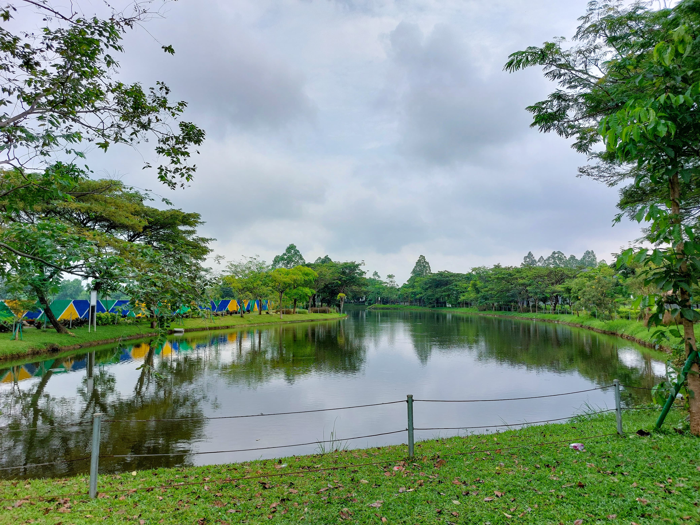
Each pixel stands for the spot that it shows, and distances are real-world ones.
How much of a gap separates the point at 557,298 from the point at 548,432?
5218 centimetres

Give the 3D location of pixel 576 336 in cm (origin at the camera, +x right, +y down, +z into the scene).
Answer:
(1691, 552, 2681)

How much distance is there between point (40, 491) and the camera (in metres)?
4.75

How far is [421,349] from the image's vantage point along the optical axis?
2152cm

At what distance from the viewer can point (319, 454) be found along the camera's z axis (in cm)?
642

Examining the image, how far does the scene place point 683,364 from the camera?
18.0 feet

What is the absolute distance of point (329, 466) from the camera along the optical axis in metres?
5.57

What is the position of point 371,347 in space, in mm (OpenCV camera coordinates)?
(1321, 5301, 22281)

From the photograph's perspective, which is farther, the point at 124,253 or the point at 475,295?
the point at 475,295

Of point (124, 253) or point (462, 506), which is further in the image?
point (124, 253)

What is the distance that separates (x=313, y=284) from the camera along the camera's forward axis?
176ft

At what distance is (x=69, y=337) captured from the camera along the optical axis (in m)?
19.3

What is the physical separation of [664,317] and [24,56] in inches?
364

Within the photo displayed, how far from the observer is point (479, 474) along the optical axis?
4.68 metres

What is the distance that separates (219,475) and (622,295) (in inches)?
1429

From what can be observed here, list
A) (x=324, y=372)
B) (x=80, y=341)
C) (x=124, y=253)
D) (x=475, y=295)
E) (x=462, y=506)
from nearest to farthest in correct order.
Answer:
(x=462, y=506) → (x=124, y=253) → (x=324, y=372) → (x=80, y=341) → (x=475, y=295)

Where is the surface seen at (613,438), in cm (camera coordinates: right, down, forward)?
(397, 265, 541)

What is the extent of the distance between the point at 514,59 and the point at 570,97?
1.46 metres

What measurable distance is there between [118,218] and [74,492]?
17.8m

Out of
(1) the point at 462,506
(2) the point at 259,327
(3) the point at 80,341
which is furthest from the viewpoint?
(2) the point at 259,327

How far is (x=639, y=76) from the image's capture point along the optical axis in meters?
4.41

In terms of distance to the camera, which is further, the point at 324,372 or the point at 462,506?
the point at 324,372

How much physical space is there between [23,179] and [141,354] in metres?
16.5
